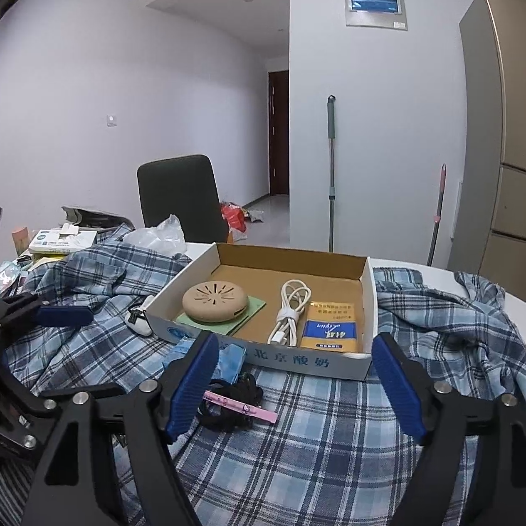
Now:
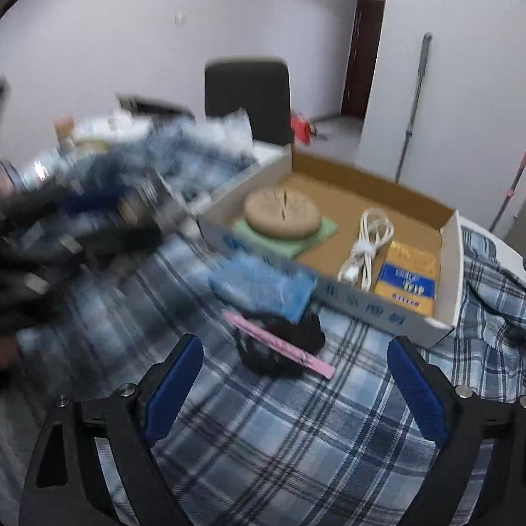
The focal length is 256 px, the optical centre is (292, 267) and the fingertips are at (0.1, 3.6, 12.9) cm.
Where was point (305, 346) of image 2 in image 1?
[246, 400]
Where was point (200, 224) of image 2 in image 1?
[149, 322]
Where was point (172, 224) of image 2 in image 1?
[126, 324]
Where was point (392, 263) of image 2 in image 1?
[314, 319]
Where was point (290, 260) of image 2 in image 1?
[225, 337]
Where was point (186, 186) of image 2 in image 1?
[133, 290]
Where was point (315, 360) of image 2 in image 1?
[258, 410]
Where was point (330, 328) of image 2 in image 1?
[270, 384]
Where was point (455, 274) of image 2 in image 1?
[371, 312]
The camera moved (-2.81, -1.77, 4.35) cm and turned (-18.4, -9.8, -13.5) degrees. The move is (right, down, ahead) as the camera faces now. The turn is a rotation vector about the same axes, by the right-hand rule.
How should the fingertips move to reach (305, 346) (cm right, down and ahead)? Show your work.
In image 1: (246, 400)
Lens distortion: too large to triangulate
Estimated depth ≈ 15.9 cm
Right of the camera ≈ 0.8 cm
Down from the camera ≈ 5.1 cm
From the fingertips = (right, down, depth) − fingertips = (0.8, 5.1, 15.9) − (0.1, 3.6, 12.9) = (0.7, 1.5, 3.0) cm
Would the fingertips close on that exact spot? no
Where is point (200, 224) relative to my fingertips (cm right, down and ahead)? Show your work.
In image 1: (149, 322)
Lens distortion: too large to triangulate
Estimated depth ≈ 23.0 cm
Right of the camera ≈ -8.8 cm
Down from the camera ≈ -4.0 cm
From the fingertips = (right, down, depth) − fingertips = (-8.8, -4.0, 23.0) − (0.1, 3.6, 12.9) = (-8.9, -7.6, 10.1) cm
Would the fingertips close on that exact spot? no
